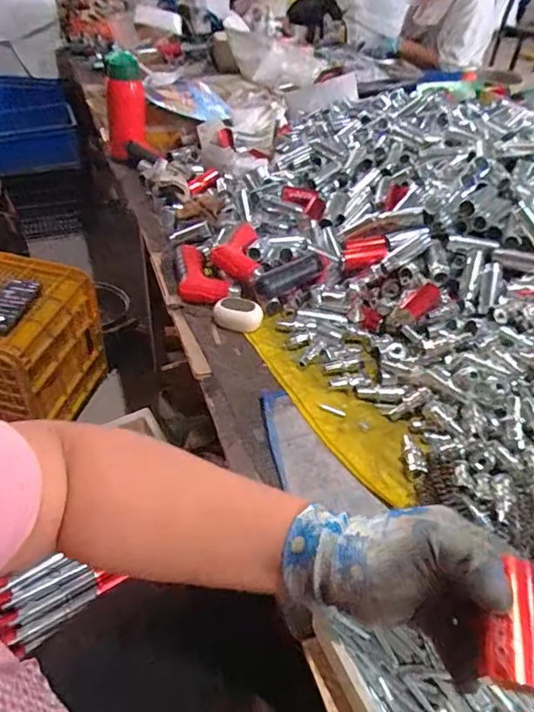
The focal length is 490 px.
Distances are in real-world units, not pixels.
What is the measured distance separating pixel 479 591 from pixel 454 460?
0.253 metres

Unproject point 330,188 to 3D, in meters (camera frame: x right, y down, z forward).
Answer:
(0.111, -0.291, 0.864)

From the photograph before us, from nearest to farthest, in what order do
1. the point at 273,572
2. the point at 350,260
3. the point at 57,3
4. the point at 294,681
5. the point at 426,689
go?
the point at 273,572 < the point at 426,689 < the point at 350,260 < the point at 294,681 < the point at 57,3

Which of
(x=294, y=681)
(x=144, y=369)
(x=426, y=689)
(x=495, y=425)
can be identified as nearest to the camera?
(x=426, y=689)

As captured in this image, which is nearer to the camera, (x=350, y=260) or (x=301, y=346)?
(x=301, y=346)

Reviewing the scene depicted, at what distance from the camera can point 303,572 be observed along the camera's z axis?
0.303 metres

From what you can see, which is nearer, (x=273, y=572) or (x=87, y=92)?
(x=273, y=572)

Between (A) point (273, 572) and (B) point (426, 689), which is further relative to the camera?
(B) point (426, 689)

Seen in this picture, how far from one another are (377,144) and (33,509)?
33.18 inches

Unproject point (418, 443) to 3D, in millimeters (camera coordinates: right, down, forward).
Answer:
(162, 94, 533)

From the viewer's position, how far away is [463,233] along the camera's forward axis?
2.237 feet

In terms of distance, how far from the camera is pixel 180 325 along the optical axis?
0.666m

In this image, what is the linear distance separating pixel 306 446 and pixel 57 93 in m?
1.744

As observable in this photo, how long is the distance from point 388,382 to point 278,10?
2239mm

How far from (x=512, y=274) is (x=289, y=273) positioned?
0.946ft

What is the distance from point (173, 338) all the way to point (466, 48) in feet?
5.343

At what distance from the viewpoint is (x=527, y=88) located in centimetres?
135.2

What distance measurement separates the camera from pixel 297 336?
0.645 meters

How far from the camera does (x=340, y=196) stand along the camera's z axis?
2.764 ft

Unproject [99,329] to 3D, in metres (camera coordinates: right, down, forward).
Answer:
(-0.428, -0.068, 1.254)

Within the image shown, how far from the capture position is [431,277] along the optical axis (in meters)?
0.665

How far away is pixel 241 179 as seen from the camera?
883mm

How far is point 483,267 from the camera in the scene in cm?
65.6
